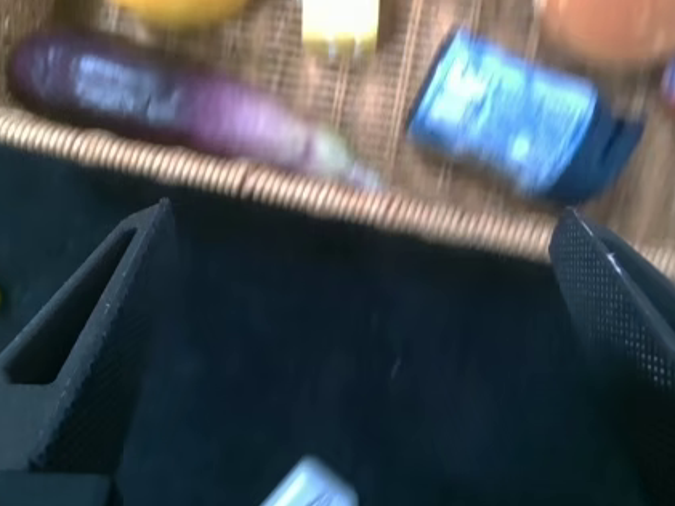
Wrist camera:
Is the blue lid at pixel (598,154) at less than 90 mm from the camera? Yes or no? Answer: No.
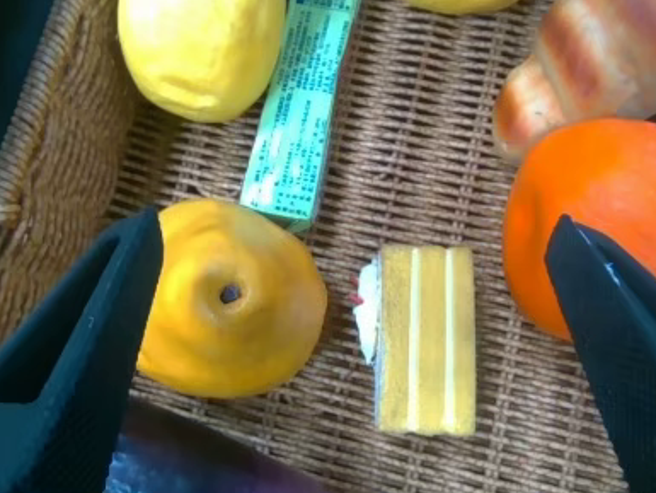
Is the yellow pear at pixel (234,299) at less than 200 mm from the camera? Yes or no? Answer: Yes.
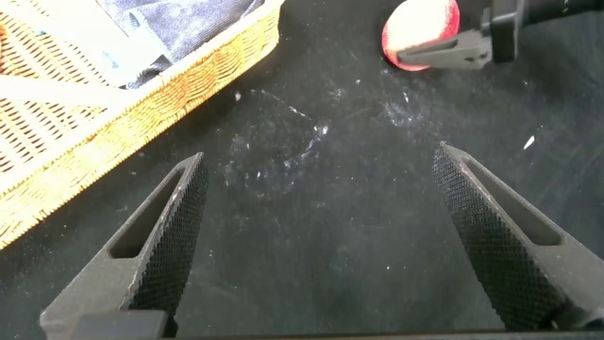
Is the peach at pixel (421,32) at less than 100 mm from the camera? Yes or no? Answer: No.
